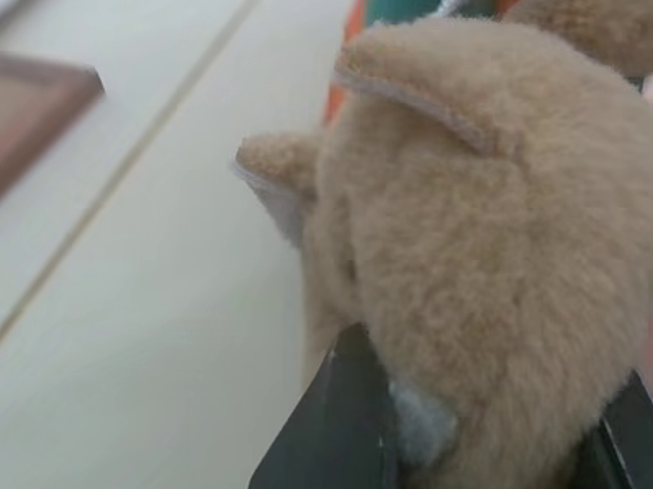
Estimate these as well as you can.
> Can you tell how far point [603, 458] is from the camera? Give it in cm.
I'd estimate 6.0 centimetres.
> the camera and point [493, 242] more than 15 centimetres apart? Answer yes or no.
No.
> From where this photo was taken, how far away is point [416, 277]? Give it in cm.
The camera is 7.0 centimetres from point [416, 277].
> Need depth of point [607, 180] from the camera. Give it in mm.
Maybe 68 millimetres.
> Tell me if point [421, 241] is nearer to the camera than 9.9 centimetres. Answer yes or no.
Yes.
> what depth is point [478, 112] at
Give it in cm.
It's 7.2 centimetres away.
